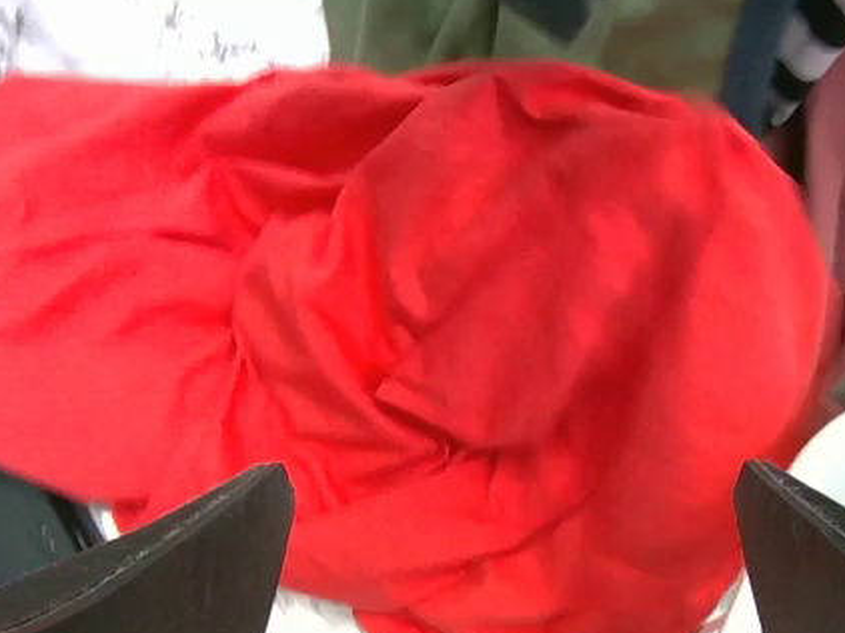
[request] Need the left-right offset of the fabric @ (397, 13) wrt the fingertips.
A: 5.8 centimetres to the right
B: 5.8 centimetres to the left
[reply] B
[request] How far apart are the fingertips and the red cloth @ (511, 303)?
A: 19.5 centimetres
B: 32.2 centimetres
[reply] A
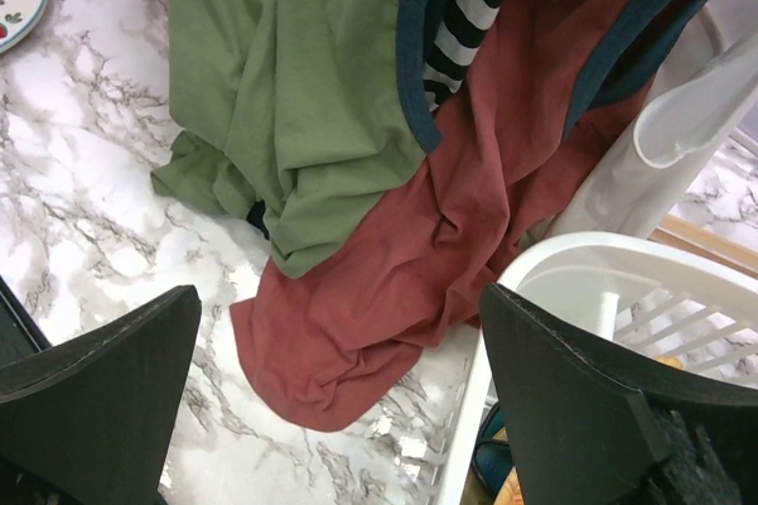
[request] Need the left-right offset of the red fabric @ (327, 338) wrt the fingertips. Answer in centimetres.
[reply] 1.9 centimetres to the left
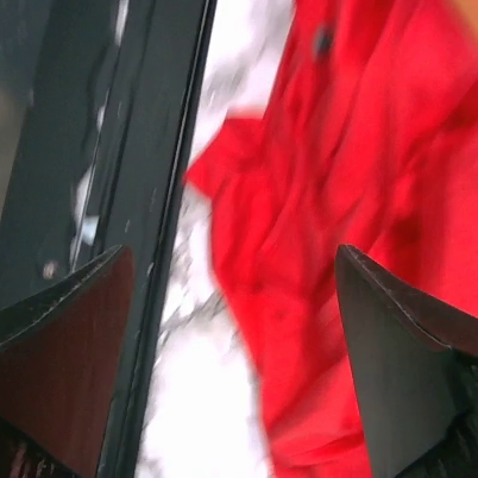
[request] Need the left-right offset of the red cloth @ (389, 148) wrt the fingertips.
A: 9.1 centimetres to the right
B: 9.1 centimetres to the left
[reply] A
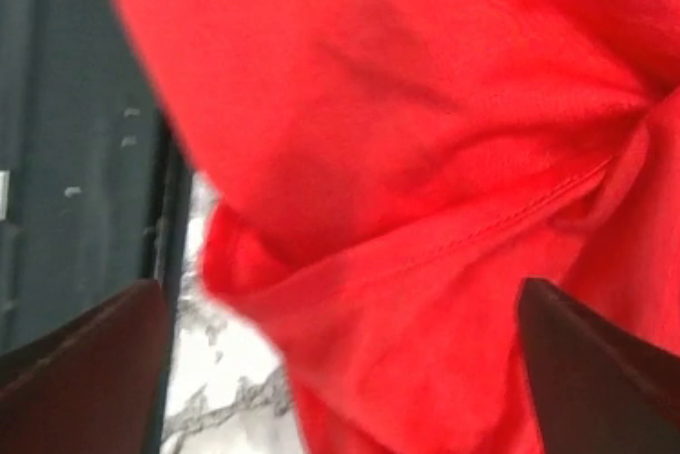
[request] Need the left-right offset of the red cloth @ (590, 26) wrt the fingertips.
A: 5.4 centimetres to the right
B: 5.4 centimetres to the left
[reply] A
